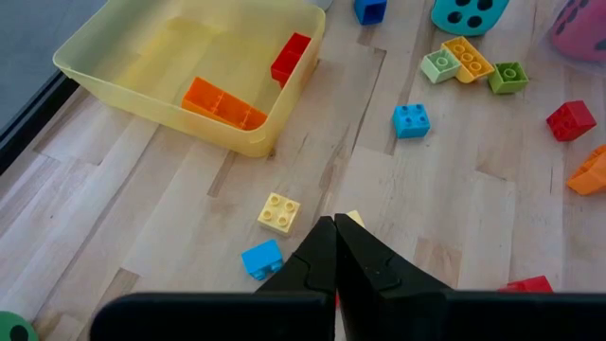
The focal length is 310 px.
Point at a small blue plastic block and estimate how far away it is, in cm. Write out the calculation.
Location: (261, 259)
Opposite edges: (246, 269), (280, 252)
Span in pixels = √((280 − 246)² + (269 − 252)²) = 38 px
Physical span ≈ 3.2 cm
Distance = focal length × physical span / span in pixels = 310 × 3.2 / 38 = 26.1 cm
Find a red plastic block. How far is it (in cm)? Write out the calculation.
Location: (571, 121)
Opposite edges: (561, 107), (579, 135)
Span in pixels = √((579 − 561)² + (135 − 107)²) = 33 px
Physical span ≈ 3.6 cm
Distance = focal length × physical span / span in pixels = 310 × 3.6 / 33 = 33.8 cm
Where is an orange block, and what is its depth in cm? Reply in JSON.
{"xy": [588, 180], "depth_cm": 30.3}
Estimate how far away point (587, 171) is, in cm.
29.9
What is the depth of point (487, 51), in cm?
40.6
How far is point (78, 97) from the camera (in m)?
0.39
